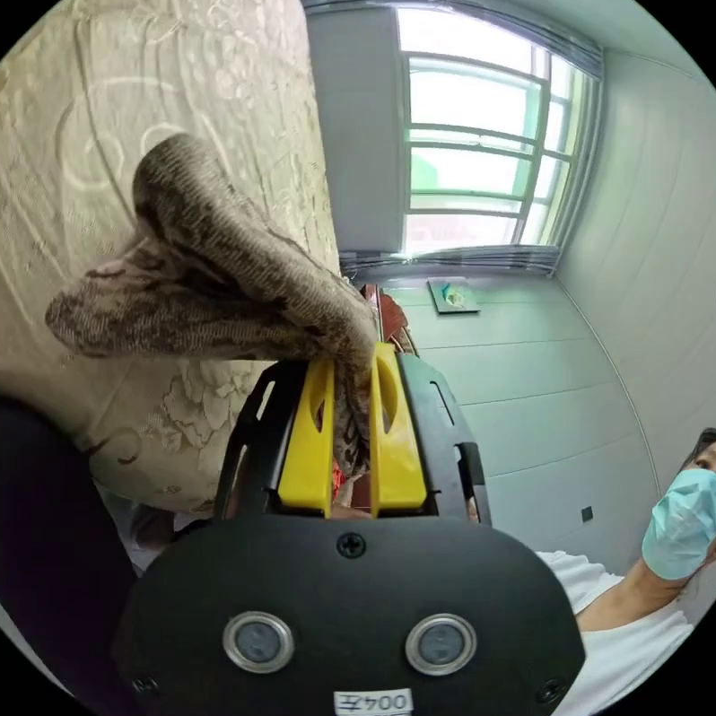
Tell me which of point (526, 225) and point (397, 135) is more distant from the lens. point (526, 225)
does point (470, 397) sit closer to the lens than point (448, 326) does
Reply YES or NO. YES
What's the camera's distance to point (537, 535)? 1.3 m
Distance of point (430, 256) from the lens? 2.8 m
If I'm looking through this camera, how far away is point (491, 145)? 1.8 m
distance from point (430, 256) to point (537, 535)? 2.9 m
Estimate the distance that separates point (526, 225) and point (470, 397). 2.5 m
